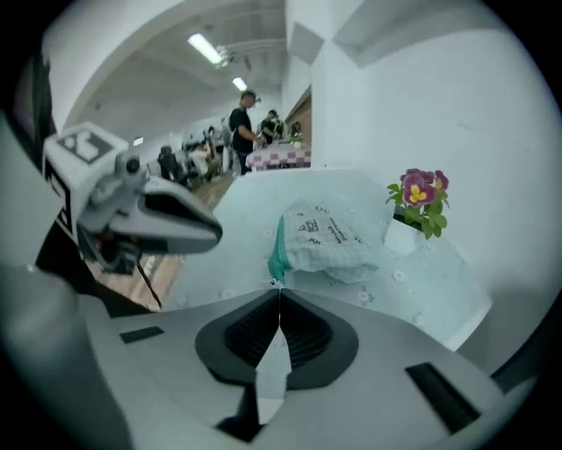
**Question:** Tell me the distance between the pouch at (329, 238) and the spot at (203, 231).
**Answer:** Around 146 mm.

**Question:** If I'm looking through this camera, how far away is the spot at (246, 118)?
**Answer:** Around 1555 mm.

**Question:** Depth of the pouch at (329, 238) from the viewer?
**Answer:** Around 164 mm.

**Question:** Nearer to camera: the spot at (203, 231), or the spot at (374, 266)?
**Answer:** The spot at (203, 231).

